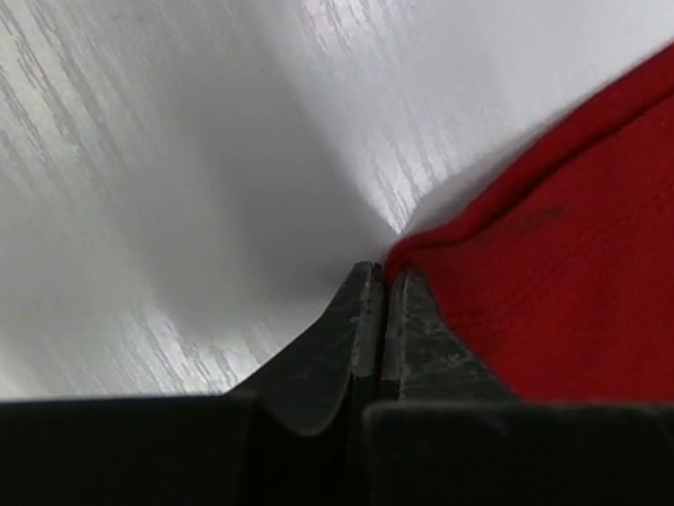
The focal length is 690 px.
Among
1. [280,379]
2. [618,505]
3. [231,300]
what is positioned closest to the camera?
[618,505]

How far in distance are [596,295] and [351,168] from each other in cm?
6.7

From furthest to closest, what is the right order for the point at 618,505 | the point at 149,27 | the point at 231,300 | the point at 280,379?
the point at 231,300 > the point at 149,27 > the point at 280,379 > the point at 618,505

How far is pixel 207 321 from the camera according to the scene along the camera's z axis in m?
0.15

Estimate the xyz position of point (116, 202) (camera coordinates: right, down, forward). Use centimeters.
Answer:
(-4.2, -1.0, 13.7)

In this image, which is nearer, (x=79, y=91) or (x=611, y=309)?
(x=79, y=91)

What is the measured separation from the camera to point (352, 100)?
0.14 metres

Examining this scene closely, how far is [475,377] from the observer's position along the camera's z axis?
3.41 inches

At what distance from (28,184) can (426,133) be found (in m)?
0.08

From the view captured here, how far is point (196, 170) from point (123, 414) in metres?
0.10

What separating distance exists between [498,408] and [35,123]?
118 millimetres

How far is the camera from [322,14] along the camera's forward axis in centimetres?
12.8

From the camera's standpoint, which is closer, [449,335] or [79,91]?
[449,335]

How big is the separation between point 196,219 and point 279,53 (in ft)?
0.12

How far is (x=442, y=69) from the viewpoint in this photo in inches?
5.32

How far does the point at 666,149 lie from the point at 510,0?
0.165ft

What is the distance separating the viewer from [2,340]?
0.474ft

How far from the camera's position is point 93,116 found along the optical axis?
131 mm

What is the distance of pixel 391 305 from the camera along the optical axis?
0.12 meters

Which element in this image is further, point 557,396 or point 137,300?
point 557,396

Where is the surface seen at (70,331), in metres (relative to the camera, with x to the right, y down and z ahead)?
(-0.053, 0.016, 0.146)

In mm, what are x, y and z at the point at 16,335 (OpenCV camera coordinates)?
(-63, 16, 144)

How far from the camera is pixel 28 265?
13.9 cm
